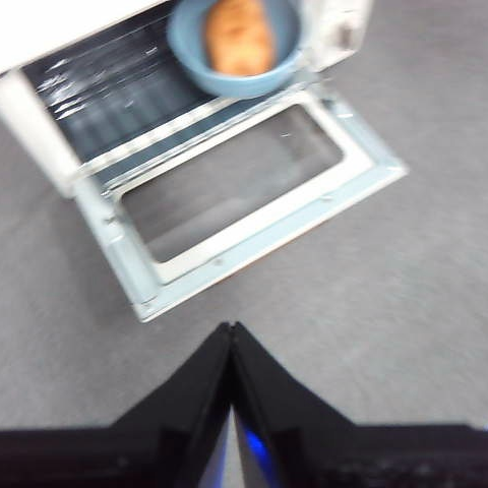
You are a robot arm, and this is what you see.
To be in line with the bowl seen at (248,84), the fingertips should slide 0.017 m right.
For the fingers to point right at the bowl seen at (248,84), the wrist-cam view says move up.
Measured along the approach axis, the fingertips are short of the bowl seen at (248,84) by 0.365 m.
